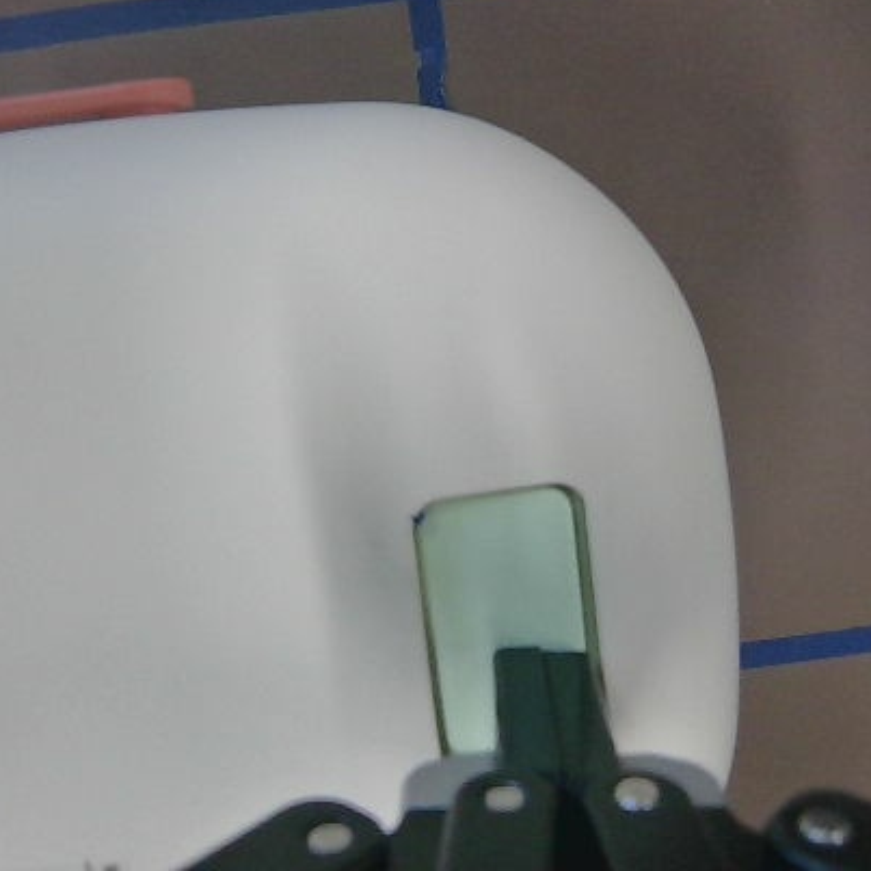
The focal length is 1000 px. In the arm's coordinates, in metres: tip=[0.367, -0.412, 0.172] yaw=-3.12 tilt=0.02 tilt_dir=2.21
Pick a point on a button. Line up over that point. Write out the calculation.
Button: pixel (502, 578)
Where the gripper would land: (497, 466)
Error right in the image ≈ -0.006 m
Error up in the image ≈ 0.026 m (as if seen from straight overhead; perspective puts the point's pixel below the landing spot)
Image right, in the arm's axes = (cos(yaw), sin(yaw)) = (cos(-3.12), sin(-3.12)) = (-1.000, -0.022)
Image up, in the arm's axes = (-sin(yaw), cos(yaw)) = (0.022, -1.000)
Move = error right × image right + error up × image up = -0.006 × (-1.000, -0.022) + 0.026 × (0.022, -1.000) = (0.007, -0.026) m
New position = tip + move = (0.367, -0.412) + (0.007, -0.026) = (0.374, -0.438) m
Length of the move = √(0.007² + (-0.026)²) = 0.027 m
Lined up already (within 0.02 m)? 0.027 ≥ 0.02, so no
